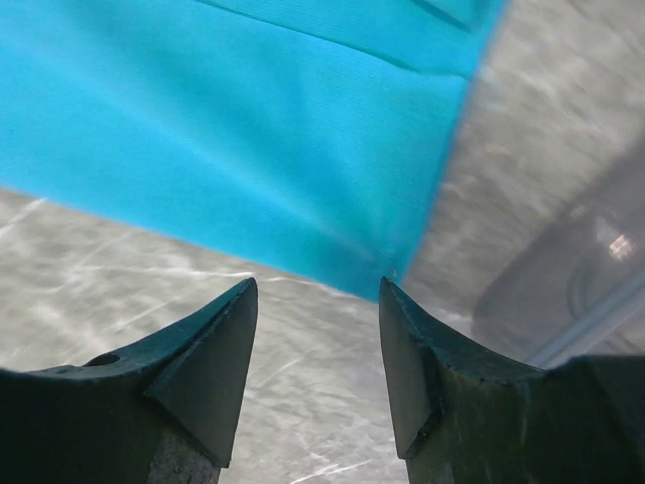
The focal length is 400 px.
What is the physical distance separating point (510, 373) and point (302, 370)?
176 millimetres

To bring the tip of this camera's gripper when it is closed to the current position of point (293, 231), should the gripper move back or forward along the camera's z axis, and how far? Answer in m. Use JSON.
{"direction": "forward", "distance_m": 0.042}

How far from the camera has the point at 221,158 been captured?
17.7 cm

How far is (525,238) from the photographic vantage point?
0.19 m

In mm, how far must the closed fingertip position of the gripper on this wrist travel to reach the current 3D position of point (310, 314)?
65

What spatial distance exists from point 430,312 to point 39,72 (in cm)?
21.0

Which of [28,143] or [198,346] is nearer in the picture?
[198,346]

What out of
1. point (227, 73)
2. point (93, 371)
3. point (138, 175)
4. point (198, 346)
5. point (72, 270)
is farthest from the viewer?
point (72, 270)

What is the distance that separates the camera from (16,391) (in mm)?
41

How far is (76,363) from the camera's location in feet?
0.76

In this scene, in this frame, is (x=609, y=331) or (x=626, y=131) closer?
(x=626, y=131)

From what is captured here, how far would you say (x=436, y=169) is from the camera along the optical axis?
17.7 cm

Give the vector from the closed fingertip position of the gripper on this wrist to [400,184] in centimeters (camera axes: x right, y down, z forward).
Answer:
(3.7, -4.4, 3.0)

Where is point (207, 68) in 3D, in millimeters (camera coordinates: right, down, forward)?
(-50, -70, 160)

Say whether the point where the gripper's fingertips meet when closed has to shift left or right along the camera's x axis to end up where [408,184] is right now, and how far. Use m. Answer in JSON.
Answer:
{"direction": "right", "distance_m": 0.041}

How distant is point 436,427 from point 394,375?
0.04 meters

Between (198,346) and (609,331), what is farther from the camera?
(609,331)

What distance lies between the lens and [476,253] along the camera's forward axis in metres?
0.19

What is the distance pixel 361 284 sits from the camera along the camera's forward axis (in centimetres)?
20.2

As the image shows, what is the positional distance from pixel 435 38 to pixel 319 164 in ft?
0.22

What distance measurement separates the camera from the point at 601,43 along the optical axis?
0.15 meters

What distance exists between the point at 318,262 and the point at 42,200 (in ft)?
0.45

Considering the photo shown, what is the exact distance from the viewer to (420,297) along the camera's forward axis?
20.5 cm

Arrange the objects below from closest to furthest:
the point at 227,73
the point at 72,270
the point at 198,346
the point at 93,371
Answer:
the point at 93,371 < the point at 198,346 < the point at 227,73 < the point at 72,270

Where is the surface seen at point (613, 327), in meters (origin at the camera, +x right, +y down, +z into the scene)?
(0.150, 0.046, 0.208)

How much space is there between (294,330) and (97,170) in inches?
4.90

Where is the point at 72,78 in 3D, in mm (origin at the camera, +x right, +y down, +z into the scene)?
(-109, -68, 164)
